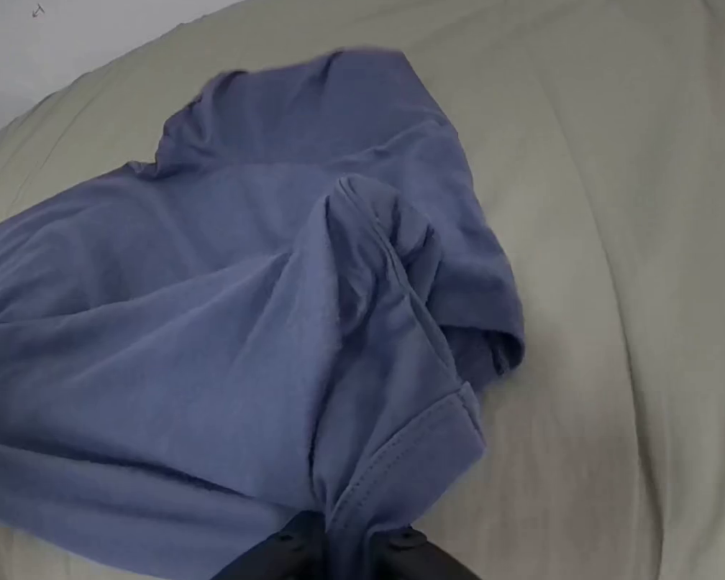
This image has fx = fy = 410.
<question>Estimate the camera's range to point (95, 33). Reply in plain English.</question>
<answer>I'd estimate 87.2 cm.</answer>
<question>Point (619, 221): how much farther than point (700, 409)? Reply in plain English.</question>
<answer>6.2 cm.</answer>
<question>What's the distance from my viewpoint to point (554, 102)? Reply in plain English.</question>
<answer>Roughly 25.7 cm from the viewpoint.</answer>
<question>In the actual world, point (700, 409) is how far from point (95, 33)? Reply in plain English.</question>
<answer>Estimated: 141.9 cm.</answer>
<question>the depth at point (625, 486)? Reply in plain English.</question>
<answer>Somewhere near 11.9 cm.</answer>
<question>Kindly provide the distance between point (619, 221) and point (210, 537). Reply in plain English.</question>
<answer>Somewhere around 24.6 cm.</answer>
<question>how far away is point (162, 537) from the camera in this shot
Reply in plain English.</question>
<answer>The depth is 14.2 cm.</answer>
